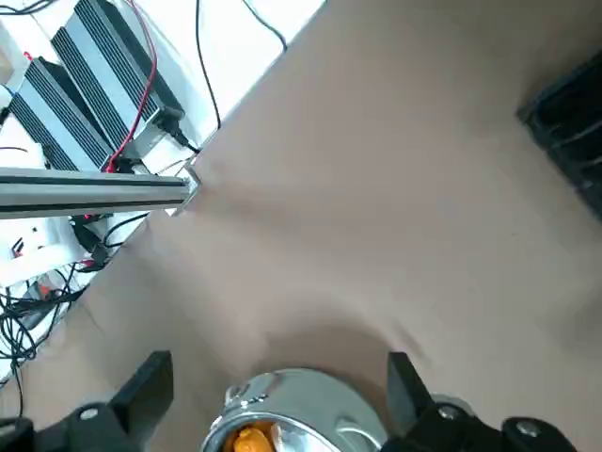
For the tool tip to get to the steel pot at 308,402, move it 1.5 centimeters right, 19.6 centimeters down and 27.5 centimeters forward.
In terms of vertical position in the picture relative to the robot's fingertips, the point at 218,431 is further down.
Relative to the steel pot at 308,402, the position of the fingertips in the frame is higher.
